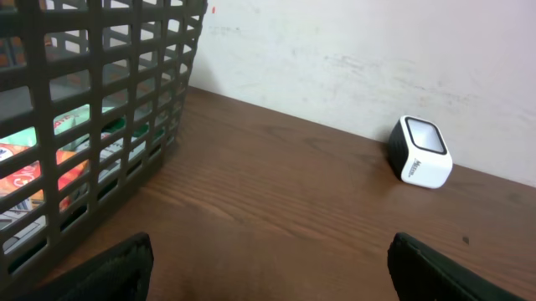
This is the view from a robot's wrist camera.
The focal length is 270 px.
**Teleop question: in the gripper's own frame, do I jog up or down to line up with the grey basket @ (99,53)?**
up

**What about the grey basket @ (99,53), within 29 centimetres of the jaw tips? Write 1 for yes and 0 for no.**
1

